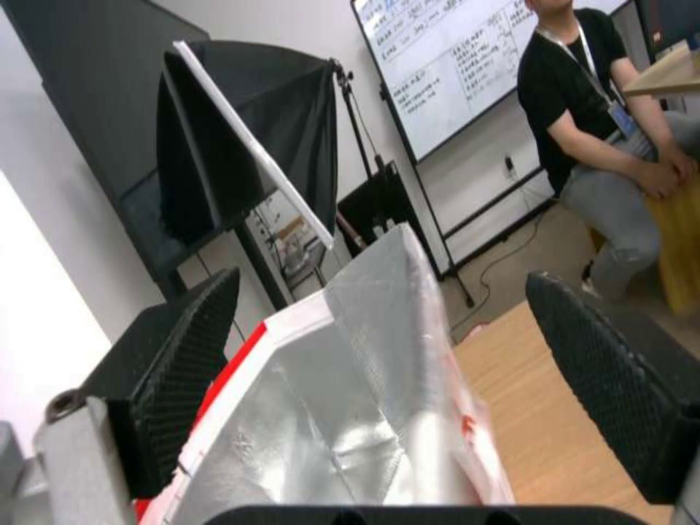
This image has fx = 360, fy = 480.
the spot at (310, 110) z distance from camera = 1.28 m
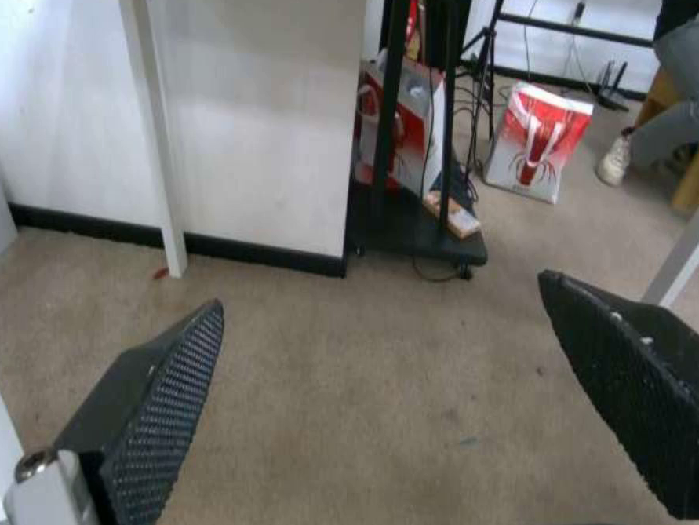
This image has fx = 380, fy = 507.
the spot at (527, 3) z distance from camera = 2.56 m
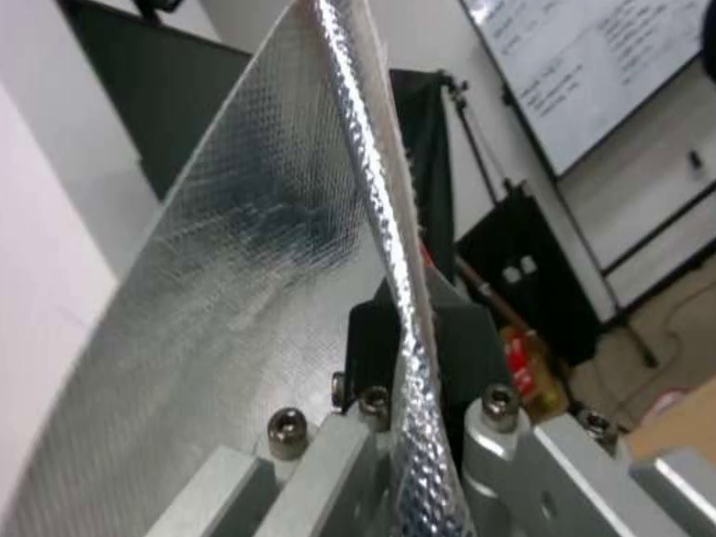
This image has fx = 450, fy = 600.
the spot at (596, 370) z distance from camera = 2.39 m
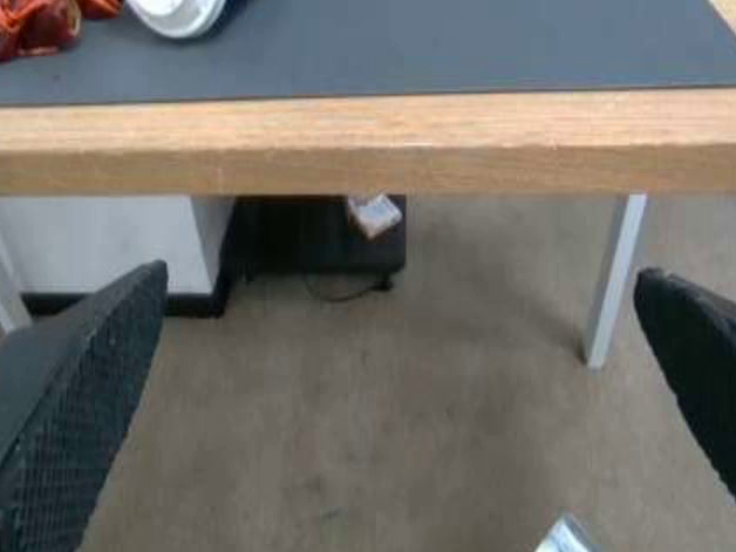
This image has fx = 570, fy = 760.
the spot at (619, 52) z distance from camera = 0.29 m
